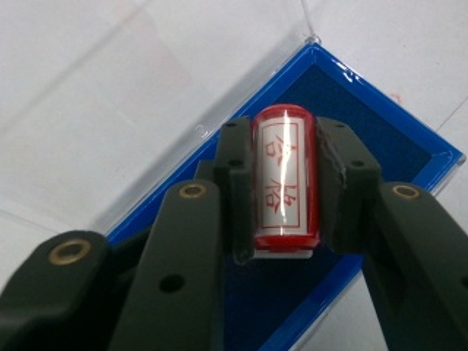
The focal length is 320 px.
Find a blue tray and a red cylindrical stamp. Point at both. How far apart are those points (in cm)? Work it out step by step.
Blue tray: pixel (280, 291), depth ≈ 12.2 cm
Red cylindrical stamp: pixel (282, 125), depth ≈ 10.5 cm
Difference in the image plane ≈ 6.2 cm
Depth difference = 12.2 - 10.5 = 1.7 cm
Total distance = √(difference in the image plane² + depth difference²) = √(6.2² + 1.7²) = 6.4 cm
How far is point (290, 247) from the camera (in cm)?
9.8
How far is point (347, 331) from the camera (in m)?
0.130
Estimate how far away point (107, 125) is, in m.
0.164
